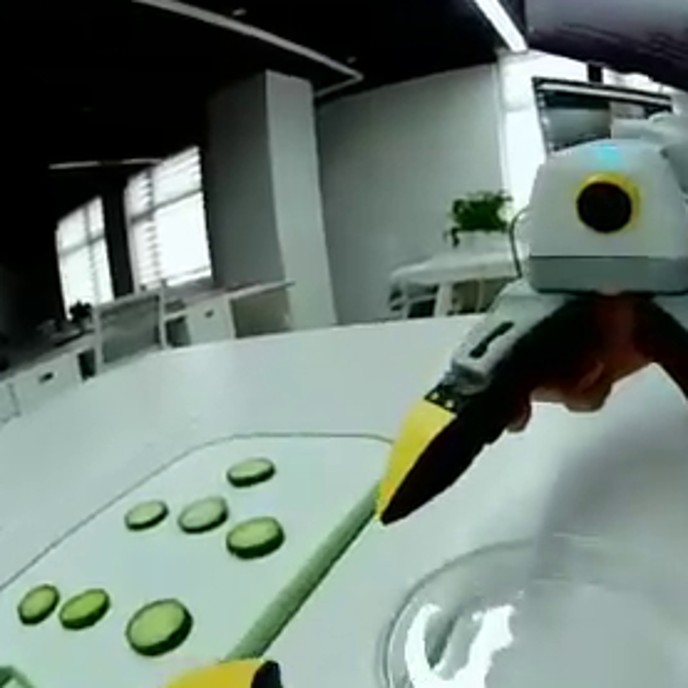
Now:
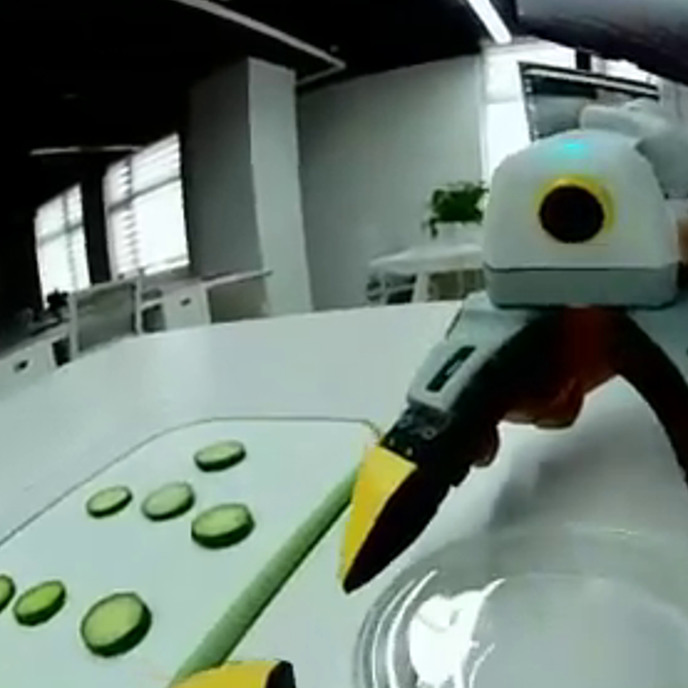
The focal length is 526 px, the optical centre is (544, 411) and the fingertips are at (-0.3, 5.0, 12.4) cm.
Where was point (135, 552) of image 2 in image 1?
[173, 563]
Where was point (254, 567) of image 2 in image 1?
[286, 576]
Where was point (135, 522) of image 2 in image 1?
[172, 535]
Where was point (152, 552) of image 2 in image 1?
[190, 563]
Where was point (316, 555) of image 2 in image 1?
[343, 565]
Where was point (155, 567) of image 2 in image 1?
[193, 576]
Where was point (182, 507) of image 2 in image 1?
[217, 521]
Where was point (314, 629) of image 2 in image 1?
[339, 631]
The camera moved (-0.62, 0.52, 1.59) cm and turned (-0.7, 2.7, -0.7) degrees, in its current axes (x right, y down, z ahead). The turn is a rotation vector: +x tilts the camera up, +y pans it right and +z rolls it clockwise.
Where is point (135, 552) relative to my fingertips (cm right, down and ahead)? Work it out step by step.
Match in image 1: (173, 563)
Lens distortion: too large to triangulate
Depth by eye ≈ 17.6 cm
Right of the camera ≈ -18.3 cm
Down from the camera ≈ 6.3 cm
From the fingertips = (right, down, depth) − fingertips = (-18.3, 6.3, 17.6) − (-0.3, 5.0, 12.4) = (-18.0, 1.3, 5.2) cm
If I closed now, would that point be between the fingertips? no
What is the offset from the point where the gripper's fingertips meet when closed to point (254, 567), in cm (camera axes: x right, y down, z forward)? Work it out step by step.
Match in image 1: (286, 576)
Lens distortion: too large to triangulate
Depth by eye ≈ 17.3 cm
Right of the camera ≈ -11.1 cm
Down from the camera ≈ 6.0 cm
From the fingertips = (right, down, depth) − fingertips = (-11.1, 6.0, 17.3) − (-0.3, 5.0, 12.4) = (-10.8, 1.0, 4.9) cm
If I closed now, would that point be between the fingertips? no
